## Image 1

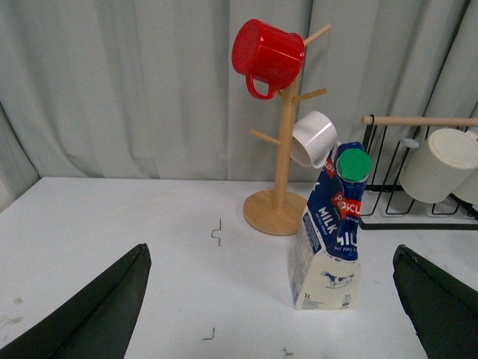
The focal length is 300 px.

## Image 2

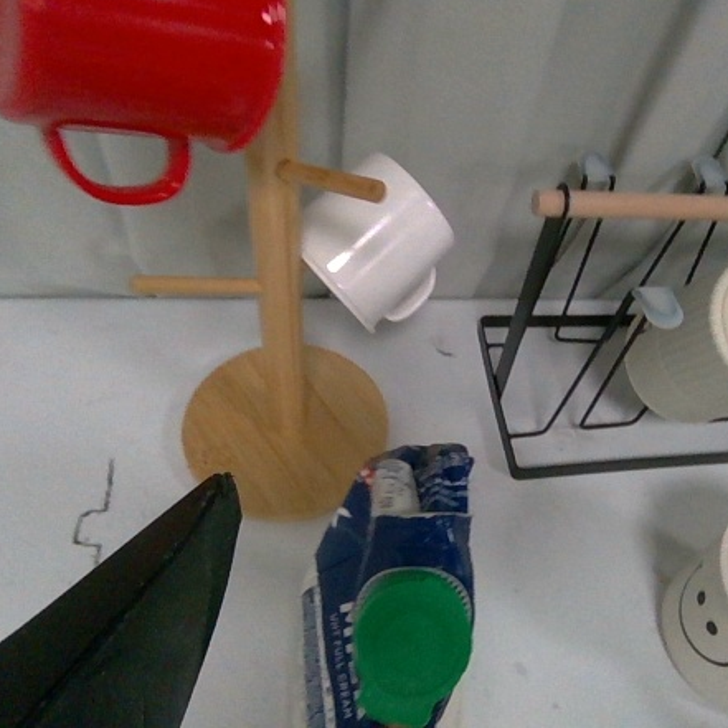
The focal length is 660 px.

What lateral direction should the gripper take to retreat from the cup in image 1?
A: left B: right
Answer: A
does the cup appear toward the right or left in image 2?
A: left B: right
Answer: A
